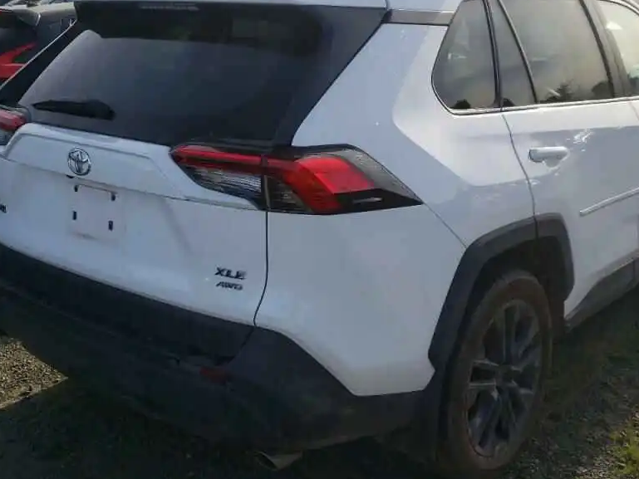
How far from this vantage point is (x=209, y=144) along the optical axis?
2.63 meters

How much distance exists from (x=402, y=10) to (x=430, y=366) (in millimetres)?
1146

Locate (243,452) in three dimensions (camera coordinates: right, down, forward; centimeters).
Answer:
(-30, 84, 360)

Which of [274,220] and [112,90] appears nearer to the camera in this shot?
[274,220]

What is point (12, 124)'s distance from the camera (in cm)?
333

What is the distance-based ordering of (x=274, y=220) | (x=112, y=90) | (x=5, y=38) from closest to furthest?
(x=274, y=220) < (x=112, y=90) < (x=5, y=38)

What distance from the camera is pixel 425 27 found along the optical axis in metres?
2.94

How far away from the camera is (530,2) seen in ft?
11.8

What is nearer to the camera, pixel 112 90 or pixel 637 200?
pixel 112 90

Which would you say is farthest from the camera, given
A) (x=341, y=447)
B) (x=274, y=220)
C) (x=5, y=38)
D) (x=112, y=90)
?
(x=5, y=38)

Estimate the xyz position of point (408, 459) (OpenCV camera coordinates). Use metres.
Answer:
(0.35, 0.85, 3.52)

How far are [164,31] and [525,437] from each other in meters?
2.02

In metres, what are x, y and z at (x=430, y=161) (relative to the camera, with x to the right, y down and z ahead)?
(0.35, -0.24, 2.80)

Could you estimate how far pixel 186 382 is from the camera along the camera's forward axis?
2688 mm

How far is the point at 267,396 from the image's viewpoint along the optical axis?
2579 mm

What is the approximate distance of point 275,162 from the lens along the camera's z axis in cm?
252

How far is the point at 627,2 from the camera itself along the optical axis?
446 cm

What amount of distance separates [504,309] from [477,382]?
28 cm

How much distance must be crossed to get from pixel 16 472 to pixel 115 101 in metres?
1.51

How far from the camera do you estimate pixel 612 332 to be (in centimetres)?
472

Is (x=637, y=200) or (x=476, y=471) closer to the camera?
(x=476, y=471)

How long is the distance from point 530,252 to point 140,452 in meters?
1.71

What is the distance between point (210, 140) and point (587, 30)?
2.10 metres
